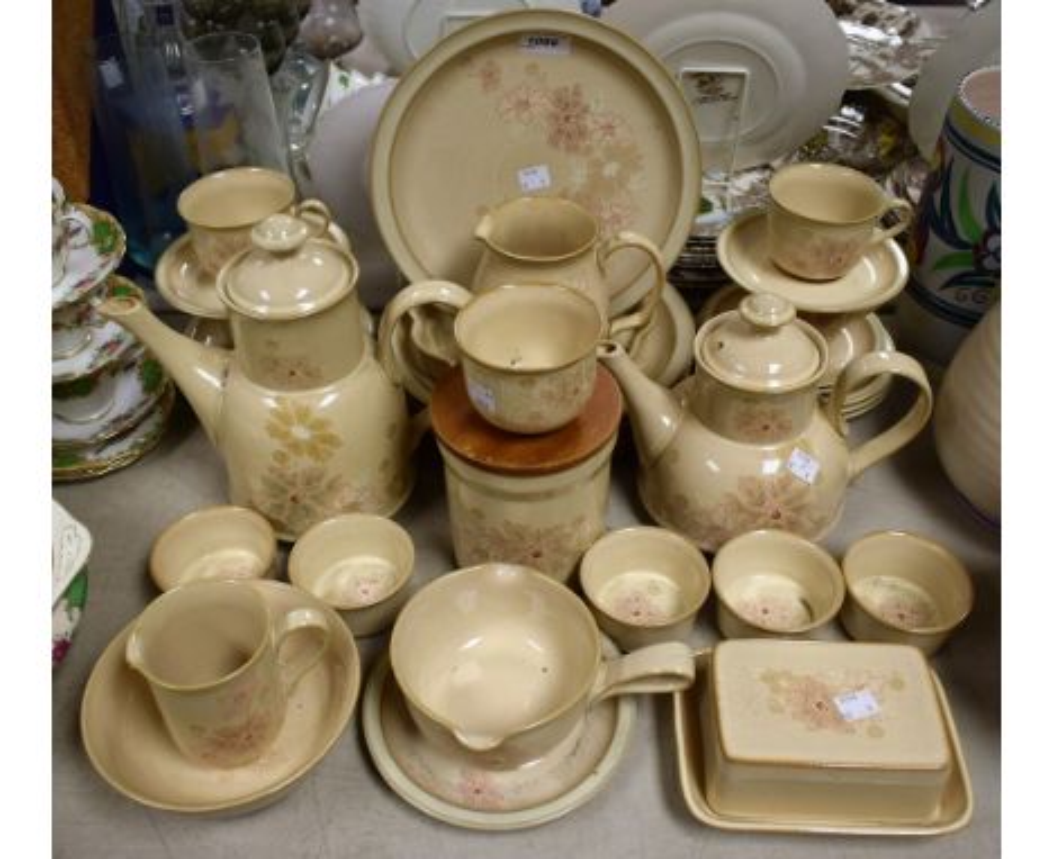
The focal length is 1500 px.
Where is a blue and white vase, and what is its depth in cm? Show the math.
Location: (957, 225)
Opposite edges: (934, 360), (986, 68)
Span in pixels = √((986 − 934)² + (360 − 68)²) = 297 px
True span ≈ 24.6 cm
Distance from the camera = focal length × true span ÷ span in pixels = 1500 × 24.6 ÷ 297 = 124.2 cm
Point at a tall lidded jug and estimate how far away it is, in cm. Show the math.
Location: (291, 383)
Opposite edges: (235, 257), (349, 511)
Span in pixels = √((349 − 235)² + (511 − 257)²) = 278 px
True span ≈ 20.5 cm
Distance from the camera = focal length × true span ÷ span in pixels = 1500 × 20.5 ÷ 278 = 110.6 cm
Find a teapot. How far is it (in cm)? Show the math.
Location: (757, 428)
Opposite edges: (640, 455), (928, 385)
Span in pixels = √((928 − 640)² + (455 − 385)²) = 296 px
True span ≈ 21.9 cm
Distance from the camera = focal length × true span ÷ span in pixels = 1500 × 21.9 ÷ 296 = 111.0 cm
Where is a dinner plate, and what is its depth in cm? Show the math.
Location: (534, 142)
Opposite edges: (372, 154), (694, 133)
Span in pixels = √((694 − 372)² + (154 − 133)²) = 323 px
True span ≈ 24.7 cm
Distance from the camera = focal length × true span ÷ span in pixels = 1500 × 24.7 ÷ 323 = 114.7 cm
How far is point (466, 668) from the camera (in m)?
1.06
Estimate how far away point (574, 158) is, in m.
1.17
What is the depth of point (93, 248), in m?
1.17
